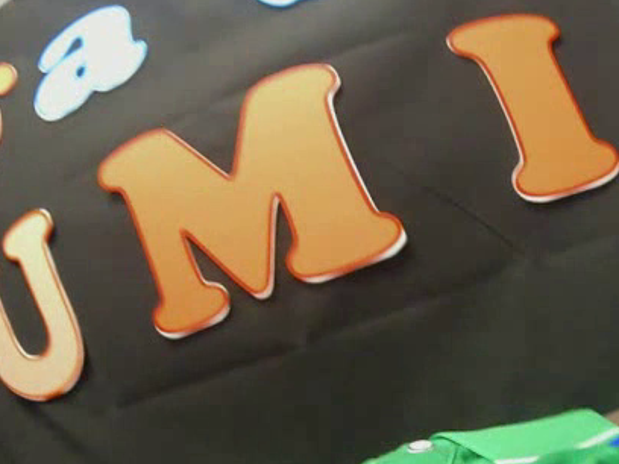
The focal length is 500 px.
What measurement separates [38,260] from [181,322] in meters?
0.31

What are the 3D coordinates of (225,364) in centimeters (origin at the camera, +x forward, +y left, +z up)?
(69.2, 12.6, -21.4)

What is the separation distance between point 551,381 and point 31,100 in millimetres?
1068

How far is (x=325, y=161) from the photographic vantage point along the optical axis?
26.73 inches

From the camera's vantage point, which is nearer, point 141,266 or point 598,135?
point 598,135

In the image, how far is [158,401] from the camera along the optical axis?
0.71 metres

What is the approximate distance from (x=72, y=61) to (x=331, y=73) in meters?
0.52

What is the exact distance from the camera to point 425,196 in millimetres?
651

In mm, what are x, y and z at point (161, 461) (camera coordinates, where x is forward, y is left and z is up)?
(711, 260, -412)

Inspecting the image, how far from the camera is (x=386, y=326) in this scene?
25.52 inches

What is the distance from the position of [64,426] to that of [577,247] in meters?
0.90

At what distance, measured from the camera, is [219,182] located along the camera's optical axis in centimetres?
70.6

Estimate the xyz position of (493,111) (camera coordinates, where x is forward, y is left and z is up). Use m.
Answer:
(0.641, -0.242, 0.202)

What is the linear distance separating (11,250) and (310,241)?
55.7cm

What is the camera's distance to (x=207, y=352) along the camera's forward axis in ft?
2.29

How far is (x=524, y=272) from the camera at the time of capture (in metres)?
0.62

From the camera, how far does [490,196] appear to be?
2.079ft

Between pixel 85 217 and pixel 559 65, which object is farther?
pixel 85 217

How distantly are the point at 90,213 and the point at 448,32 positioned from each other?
0.62 meters

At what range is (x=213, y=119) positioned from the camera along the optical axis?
722 millimetres
